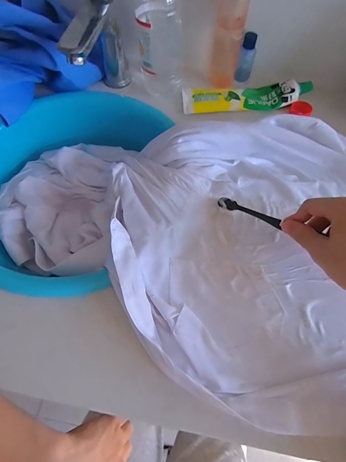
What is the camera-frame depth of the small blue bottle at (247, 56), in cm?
46.5
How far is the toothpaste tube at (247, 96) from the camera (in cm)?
45.3
